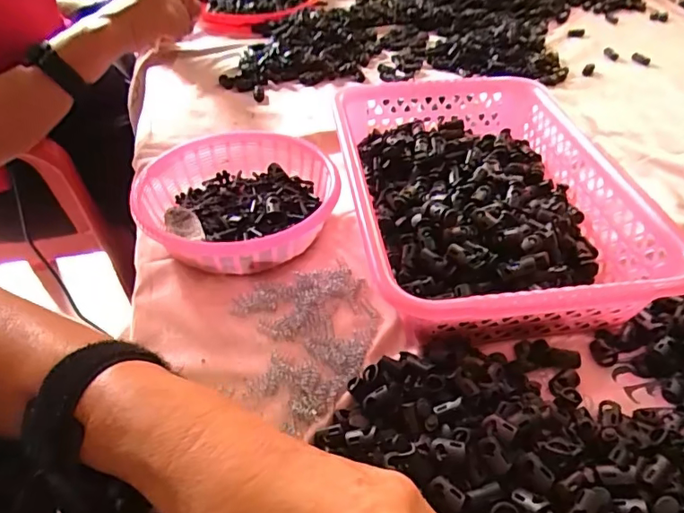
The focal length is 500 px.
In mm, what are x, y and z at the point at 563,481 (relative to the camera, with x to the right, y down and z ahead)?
(115, 117, 259)

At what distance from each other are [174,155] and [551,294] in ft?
1.142

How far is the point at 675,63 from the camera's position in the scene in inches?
28.94

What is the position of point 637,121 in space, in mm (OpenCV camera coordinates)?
(358, -163, 599)

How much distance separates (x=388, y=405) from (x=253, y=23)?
27.64 inches

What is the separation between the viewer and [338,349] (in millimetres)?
357

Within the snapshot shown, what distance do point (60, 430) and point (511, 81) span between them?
497 millimetres

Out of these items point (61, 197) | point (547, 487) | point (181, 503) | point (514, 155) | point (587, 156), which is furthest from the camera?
point (61, 197)

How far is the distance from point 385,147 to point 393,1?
55.4 cm

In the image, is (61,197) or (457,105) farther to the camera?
(61,197)

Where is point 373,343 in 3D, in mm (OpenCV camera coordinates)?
(23, 63, 365)

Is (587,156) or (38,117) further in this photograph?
(38,117)

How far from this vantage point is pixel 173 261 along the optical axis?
42.5 cm

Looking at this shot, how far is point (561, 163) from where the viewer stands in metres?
0.460

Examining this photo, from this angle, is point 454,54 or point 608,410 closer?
point 608,410

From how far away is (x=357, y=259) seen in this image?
42.6 cm

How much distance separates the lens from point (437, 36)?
2.645ft

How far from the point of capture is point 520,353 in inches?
13.60

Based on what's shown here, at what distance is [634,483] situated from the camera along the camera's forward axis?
25.9 cm

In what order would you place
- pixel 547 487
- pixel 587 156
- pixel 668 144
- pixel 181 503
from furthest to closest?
pixel 668 144 → pixel 587 156 → pixel 547 487 → pixel 181 503

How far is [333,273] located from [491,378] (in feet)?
0.502

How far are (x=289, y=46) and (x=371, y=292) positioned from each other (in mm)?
482

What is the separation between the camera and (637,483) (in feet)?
0.853
